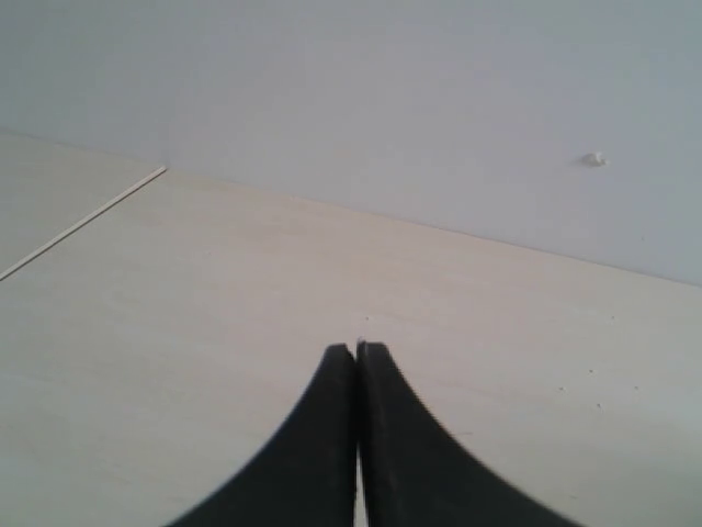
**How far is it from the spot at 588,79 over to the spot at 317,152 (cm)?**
Roughly 30.8 centimetres.

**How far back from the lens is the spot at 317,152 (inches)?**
Roughly 26.1 inches.

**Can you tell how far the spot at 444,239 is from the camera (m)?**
Roughly 0.668 metres.

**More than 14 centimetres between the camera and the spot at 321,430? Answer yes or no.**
No.

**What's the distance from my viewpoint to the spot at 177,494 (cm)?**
Roughly 31.9 centimetres.

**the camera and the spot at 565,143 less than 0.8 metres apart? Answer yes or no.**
Yes.

